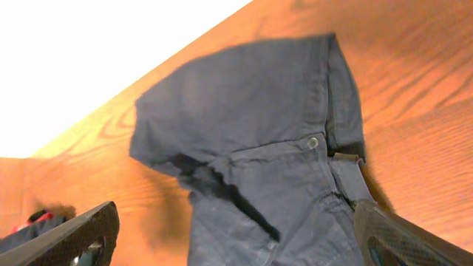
teleop check: sideways distance from claw to the navy fabric located at column 248, row 119?
a) right: 2.5 centimetres b) left: 2.5 centimetres
-> a
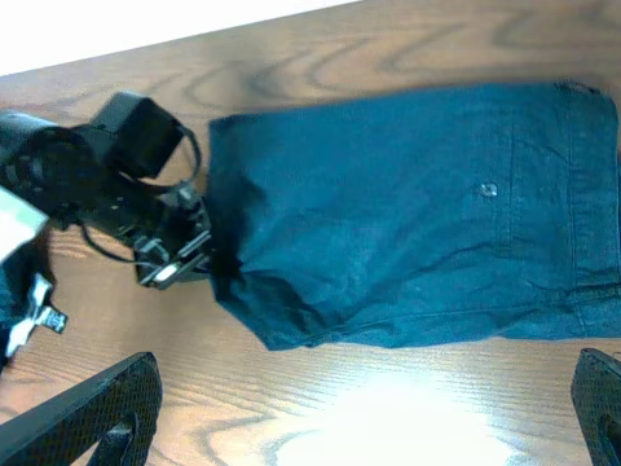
teleop check: sideways distance from claw to the navy fabric located at column 421, row 209?
a) left: 5.9 centimetres b) right: 5.9 centimetres
-> b
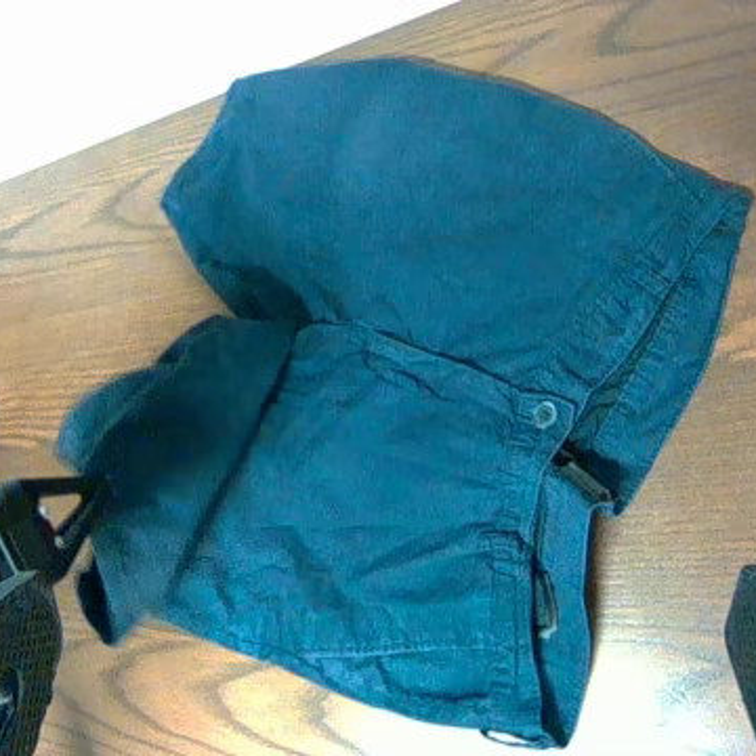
teleop check: sideways distance from claw to the navy fabric located at column 463, row 253?
a) left: 5.2 centimetres b) right: 5.2 centimetres
-> b
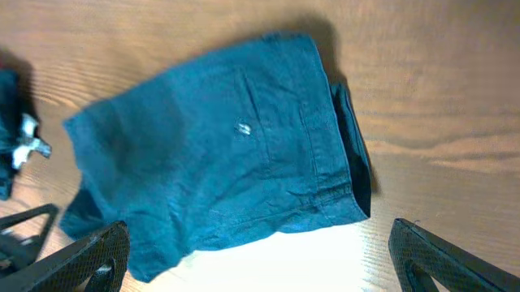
teleop check: sideways distance from claw to the navy fabric located at column 221, row 154?
a) left: 5.1 centimetres b) right: 5.1 centimetres
-> a
